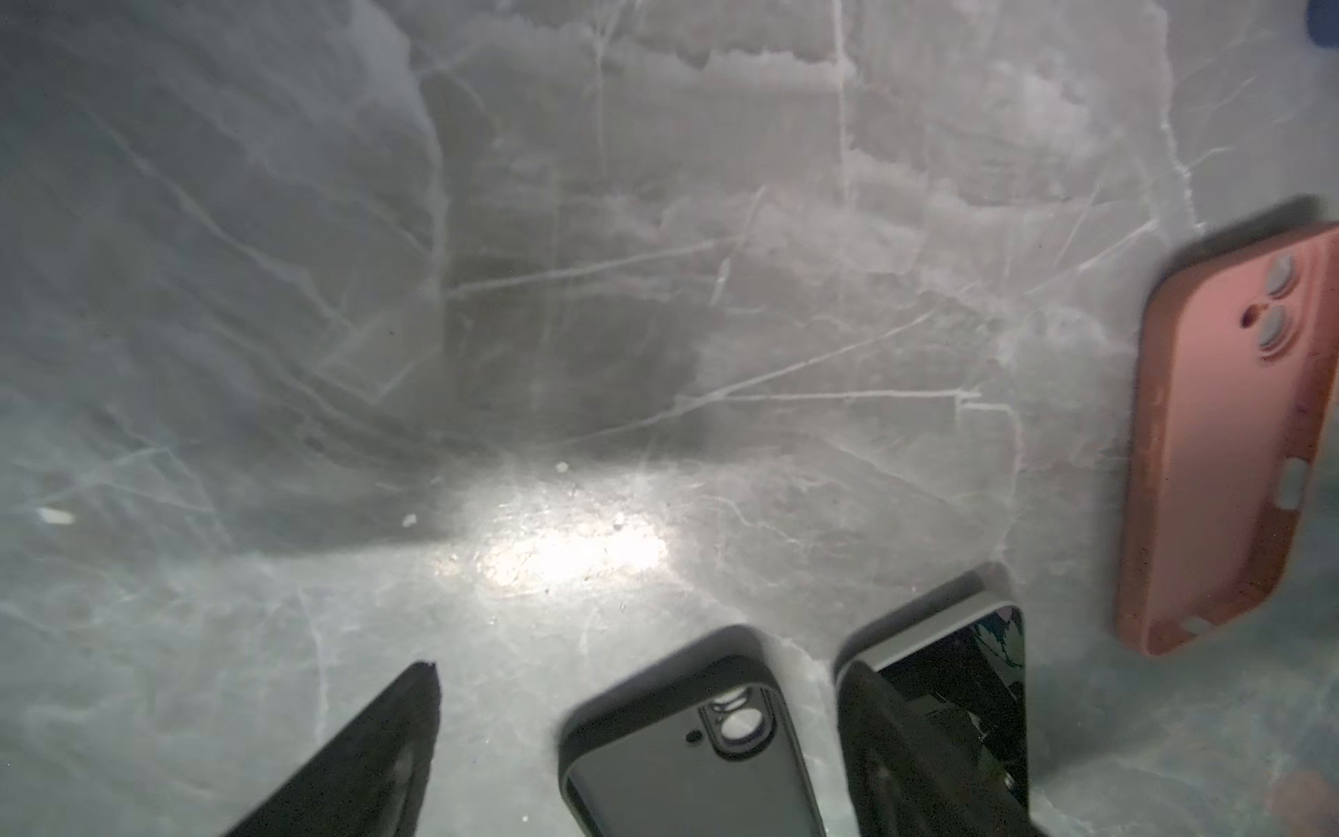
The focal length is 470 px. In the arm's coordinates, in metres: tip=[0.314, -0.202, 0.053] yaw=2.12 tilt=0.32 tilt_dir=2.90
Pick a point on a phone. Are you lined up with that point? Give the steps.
Phone: pixel (963, 689)
Spot straight below the gripper: (605, 575)
Error right in the picture ~ 0.131 m
Error up in the picture ~ -0.057 m
Picture right, in the arm's axes = (cos(yaw), sin(yaw)) = (cos(2.12), sin(2.12)) = (-0.522, 0.853)
Picture up, in the arm's axes = (-sin(yaw), cos(yaw)) = (-0.853, -0.522)
Move = error right * picture right + error up * picture up = 0.131 * (-0.522, 0.853) + (-0.057) * (-0.853, -0.522) = (-0.020, 0.141) m
Goal = tip + move = (0.314, -0.202) + (-0.020, 0.141) = (0.294, -0.061) m
Distance to move = sqrt((-0.020)**2 + 0.141**2) = 0.142 m
Lined up (within 0.02 m)? 0.142 >= 0.02, so no
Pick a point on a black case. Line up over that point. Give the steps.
Black case: pixel (689, 754)
Spot straight below the gripper: (605, 575)
Error right in the picture ~ 0.028 m
Error up in the picture ~ -0.066 m
Picture right, in the arm's axes = (cos(yaw), sin(yaw)) = (cos(2.12), sin(2.12)) = (-0.522, 0.853)
Picture up, in the arm's axes = (-sin(yaw), cos(yaw)) = (-0.853, -0.522)
Move = error right * picture right + error up * picture up = 0.028 * (-0.522, 0.853) + (-0.066) * (-0.853, -0.522) = (0.042, 0.058) m
Goal = tip + move = (0.314, -0.202) + (0.042, 0.058) = (0.356, -0.144) m
Distance to move = sqrt(0.042**2 + 0.058**2) = 0.072 m
Lined up to begin with (within 0.02 m)? 0.072 >= 0.02, so no
